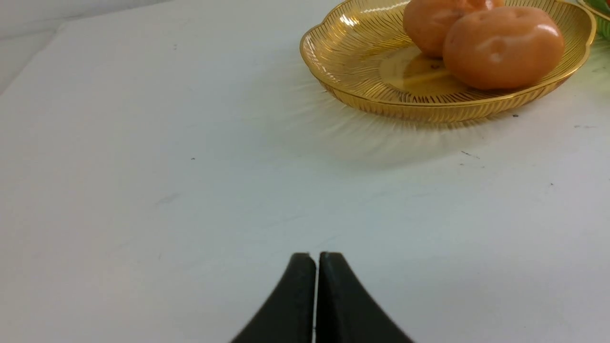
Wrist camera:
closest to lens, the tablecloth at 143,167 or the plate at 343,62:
the tablecloth
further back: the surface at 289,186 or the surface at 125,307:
the surface at 289,186
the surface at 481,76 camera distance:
340mm
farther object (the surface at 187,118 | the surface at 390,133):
the surface at 187,118
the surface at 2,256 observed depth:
317mm
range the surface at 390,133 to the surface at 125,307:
234mm
